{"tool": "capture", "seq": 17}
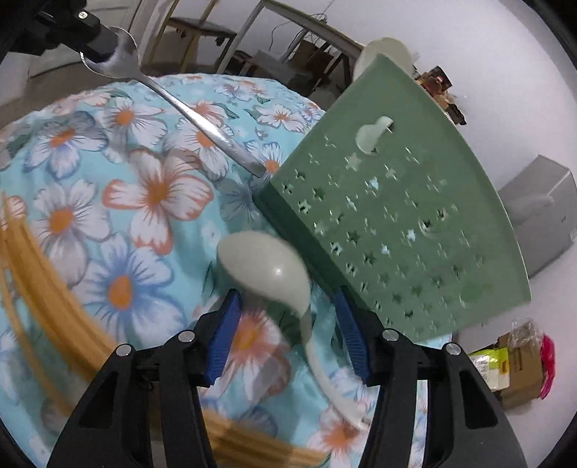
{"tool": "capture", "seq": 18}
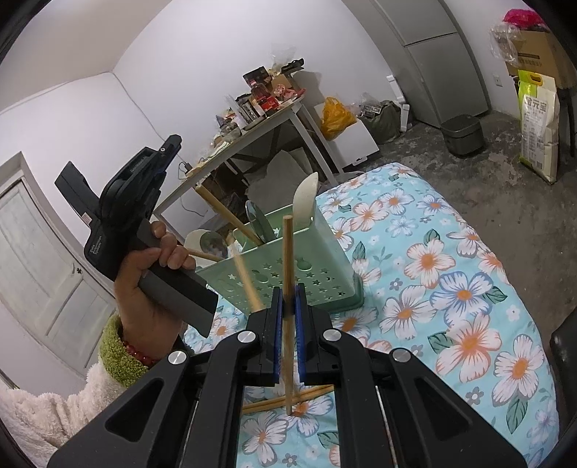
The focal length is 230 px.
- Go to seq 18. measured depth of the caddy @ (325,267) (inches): 9.5
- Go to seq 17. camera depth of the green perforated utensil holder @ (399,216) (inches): 4.8
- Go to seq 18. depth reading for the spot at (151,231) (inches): 7.2
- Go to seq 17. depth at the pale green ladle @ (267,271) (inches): 4.7
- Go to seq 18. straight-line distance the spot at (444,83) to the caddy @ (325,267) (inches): 73.9
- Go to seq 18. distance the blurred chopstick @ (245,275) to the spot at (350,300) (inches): 5.4
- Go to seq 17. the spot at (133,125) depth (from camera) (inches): 4.9
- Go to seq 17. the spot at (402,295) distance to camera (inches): 5.5
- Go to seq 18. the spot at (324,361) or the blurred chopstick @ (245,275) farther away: blurred chopstick @ (245,275)
